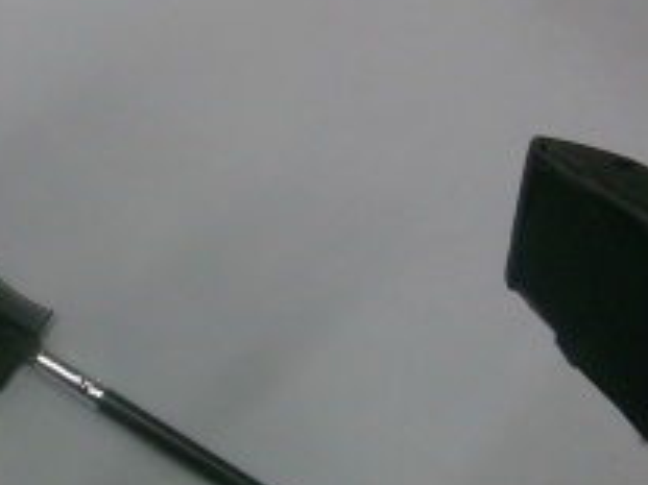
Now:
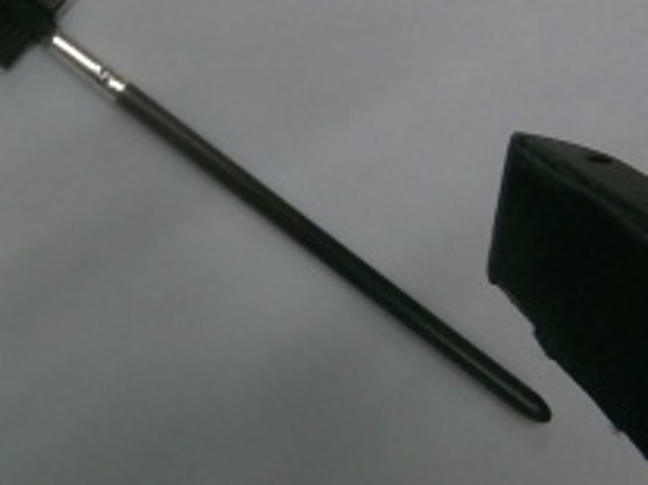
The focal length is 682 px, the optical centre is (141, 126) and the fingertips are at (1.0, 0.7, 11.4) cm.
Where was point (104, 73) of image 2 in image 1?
[85, 382]
